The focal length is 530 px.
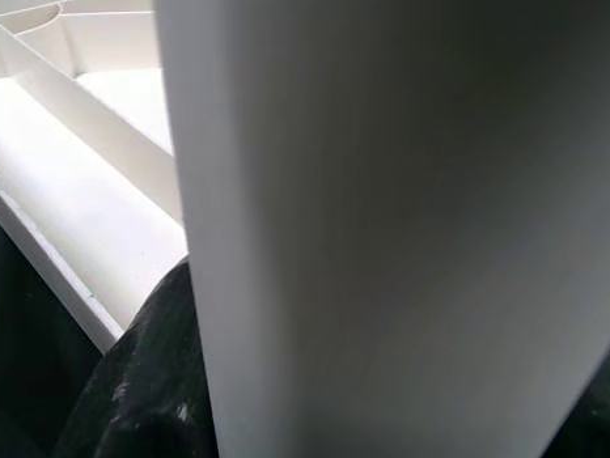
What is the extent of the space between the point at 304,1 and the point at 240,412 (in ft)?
0.14

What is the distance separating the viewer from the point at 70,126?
0.23 meters

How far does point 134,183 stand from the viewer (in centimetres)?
20.8

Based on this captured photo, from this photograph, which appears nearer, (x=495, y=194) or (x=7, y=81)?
(x=495, y=194)

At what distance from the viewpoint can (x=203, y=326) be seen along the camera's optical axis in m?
0.06

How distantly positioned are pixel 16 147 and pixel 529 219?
226 millimetres

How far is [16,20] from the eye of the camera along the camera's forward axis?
27.1cm

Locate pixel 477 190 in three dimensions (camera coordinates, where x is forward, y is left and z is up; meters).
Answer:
(0.049, -0.016, 0.004)

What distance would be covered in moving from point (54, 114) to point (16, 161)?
1.56 inches

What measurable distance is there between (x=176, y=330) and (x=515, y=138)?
0.141 ft

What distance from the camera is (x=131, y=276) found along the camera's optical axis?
0.556ft

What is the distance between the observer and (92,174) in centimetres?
20.9

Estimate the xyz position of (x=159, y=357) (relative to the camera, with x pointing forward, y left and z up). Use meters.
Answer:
(0.061, 0.017, -0.015)

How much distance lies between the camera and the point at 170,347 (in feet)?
0.20

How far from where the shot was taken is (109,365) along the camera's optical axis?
6.2 cm

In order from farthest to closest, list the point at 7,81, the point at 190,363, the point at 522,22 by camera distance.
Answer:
the point at 7,81, the point at 190,363, the point at 522,22

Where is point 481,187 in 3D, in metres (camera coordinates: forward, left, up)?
(0.049, -0.016, 0.004)

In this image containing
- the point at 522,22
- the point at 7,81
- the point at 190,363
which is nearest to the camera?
the point at 522,22

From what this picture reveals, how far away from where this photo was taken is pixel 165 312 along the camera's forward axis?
0.07m

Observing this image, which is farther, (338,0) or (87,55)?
(87,55)

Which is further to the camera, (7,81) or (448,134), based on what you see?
(7,81)
